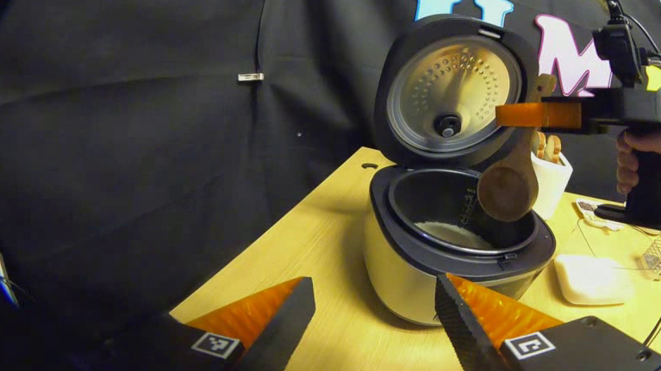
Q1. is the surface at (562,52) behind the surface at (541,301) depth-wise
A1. yes

